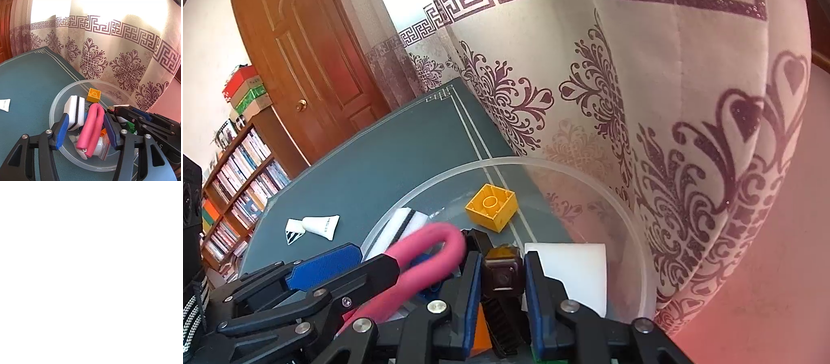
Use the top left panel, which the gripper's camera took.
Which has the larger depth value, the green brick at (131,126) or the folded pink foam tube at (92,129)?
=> the green brick
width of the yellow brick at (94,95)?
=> about 0.033 metres
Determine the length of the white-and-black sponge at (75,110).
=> about 0.068 metres
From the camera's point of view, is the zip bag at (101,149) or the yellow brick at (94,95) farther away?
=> the yellow brick
